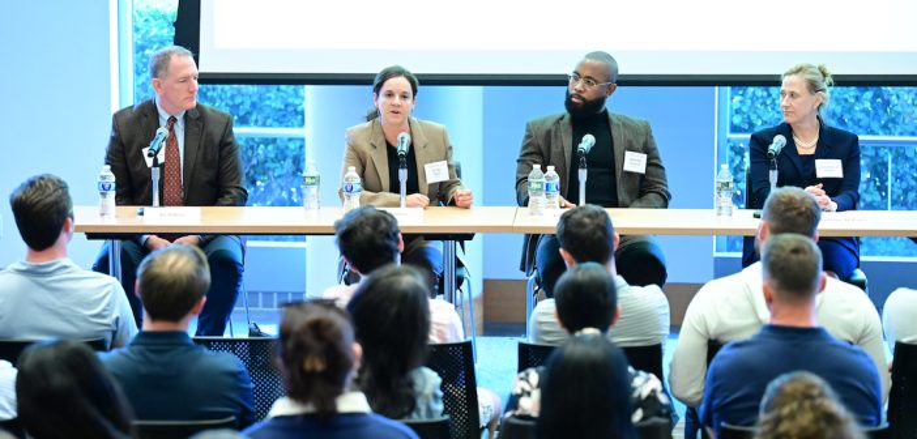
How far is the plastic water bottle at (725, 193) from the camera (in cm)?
863.2
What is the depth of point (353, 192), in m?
8.771
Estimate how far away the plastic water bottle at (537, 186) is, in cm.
857.7
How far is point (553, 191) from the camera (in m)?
8.723
